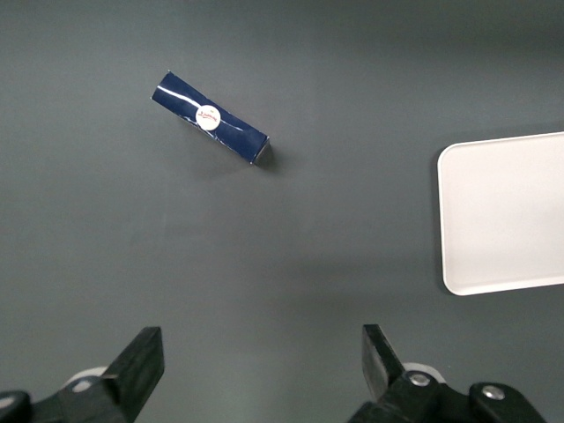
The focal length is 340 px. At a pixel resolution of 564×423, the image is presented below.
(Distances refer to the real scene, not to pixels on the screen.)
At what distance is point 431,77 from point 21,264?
721mm

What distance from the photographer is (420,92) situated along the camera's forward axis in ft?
1.743

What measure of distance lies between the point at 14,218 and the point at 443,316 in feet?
2.374

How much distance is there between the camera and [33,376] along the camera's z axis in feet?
1.915

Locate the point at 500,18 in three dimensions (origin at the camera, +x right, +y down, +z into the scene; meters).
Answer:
(0.329, -0.301, 0.520)

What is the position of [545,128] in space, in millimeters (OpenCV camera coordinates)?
(417, -141, 544)

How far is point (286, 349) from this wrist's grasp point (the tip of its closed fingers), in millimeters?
460

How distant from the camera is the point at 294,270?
568 mm

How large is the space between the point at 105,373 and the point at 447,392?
0.363 ft

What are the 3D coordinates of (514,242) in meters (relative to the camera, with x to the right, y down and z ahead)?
(0.383, 0.044, 0.566)

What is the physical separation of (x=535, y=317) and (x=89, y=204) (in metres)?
0.768

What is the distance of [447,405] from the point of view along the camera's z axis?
0.320 ft

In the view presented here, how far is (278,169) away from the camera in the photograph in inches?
21.48

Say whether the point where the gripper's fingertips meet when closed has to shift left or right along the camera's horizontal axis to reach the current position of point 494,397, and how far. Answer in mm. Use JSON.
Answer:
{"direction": "right", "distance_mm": 69}

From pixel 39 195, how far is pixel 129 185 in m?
0.144

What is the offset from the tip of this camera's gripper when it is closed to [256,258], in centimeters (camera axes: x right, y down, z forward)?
(-3.5, 1.8, 40.1)

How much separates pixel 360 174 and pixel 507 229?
0.865 feet

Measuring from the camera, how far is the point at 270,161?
0.544 m

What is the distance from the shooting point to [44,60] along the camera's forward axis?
0.515 meters

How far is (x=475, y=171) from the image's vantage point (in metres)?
0.551

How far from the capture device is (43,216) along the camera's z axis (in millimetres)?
543

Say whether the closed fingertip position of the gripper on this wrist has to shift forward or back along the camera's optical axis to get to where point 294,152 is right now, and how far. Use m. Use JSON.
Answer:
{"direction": "forward", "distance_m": 0.379}
